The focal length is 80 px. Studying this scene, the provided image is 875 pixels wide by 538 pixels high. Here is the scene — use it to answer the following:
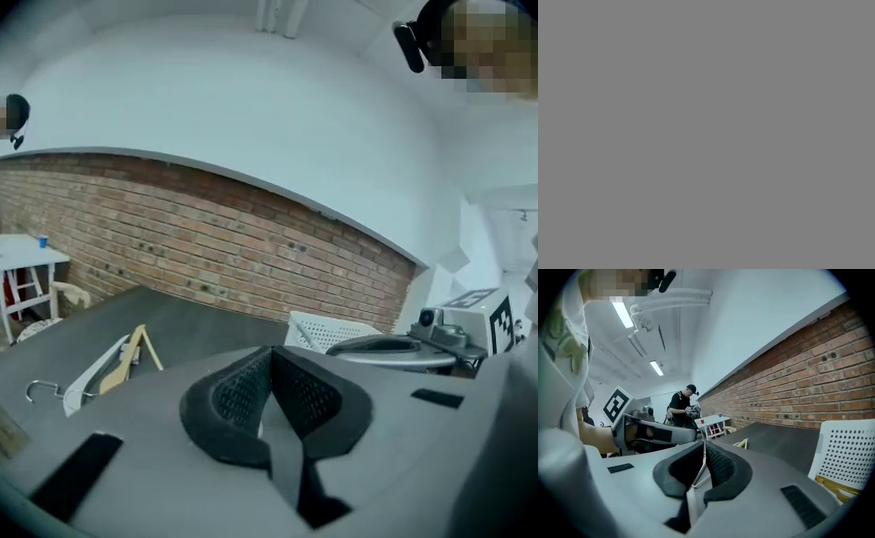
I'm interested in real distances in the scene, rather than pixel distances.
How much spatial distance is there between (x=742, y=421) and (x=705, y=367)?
4.626ft

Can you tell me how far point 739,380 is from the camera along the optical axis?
1.003 meters

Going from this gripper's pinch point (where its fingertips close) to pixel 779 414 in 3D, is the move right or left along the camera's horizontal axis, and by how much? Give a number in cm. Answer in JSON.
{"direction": "right", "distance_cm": 67.1}

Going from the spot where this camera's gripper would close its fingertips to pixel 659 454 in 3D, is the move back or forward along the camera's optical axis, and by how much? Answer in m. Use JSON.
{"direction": "back", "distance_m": 0.043}

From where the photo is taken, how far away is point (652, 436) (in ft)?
0.386

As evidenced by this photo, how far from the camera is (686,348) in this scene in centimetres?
247.9

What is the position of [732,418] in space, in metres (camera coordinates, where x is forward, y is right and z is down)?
(1.365, 0.492, 0.304)

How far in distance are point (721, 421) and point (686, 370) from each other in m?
3.772

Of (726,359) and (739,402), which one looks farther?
(739,402)

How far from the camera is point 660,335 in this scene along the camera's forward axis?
4.548 ft

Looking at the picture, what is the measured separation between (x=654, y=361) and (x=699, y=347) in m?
1.668

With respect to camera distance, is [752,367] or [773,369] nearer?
[773,369]

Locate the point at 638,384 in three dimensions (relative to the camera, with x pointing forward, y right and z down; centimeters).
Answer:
(367.3, -375.1, -100.1)

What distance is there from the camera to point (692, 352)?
2.736m

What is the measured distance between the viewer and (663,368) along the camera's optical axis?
3449 mm

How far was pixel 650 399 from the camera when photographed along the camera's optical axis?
3.896m

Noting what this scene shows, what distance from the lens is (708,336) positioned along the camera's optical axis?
4.096 feet

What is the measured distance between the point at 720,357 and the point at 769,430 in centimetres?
112.4

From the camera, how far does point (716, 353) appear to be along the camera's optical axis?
1.184 meters

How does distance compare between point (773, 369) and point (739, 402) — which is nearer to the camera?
point (773, 369)

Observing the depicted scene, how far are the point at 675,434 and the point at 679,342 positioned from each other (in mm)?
2883

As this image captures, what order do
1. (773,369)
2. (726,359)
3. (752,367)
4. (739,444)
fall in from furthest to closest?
1. (726,359)
2. (752,367)
3. (773,369)
4. (739,444)

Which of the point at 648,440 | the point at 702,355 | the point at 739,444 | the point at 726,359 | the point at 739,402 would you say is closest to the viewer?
the point at 648,440

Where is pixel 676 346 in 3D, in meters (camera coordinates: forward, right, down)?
(2.295, -0.972, -1.886)

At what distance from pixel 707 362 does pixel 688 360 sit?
2.040 m

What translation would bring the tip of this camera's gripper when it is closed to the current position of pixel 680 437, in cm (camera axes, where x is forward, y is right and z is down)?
(2.6, -3.6, 1.0)

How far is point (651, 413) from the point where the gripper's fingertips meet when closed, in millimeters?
141
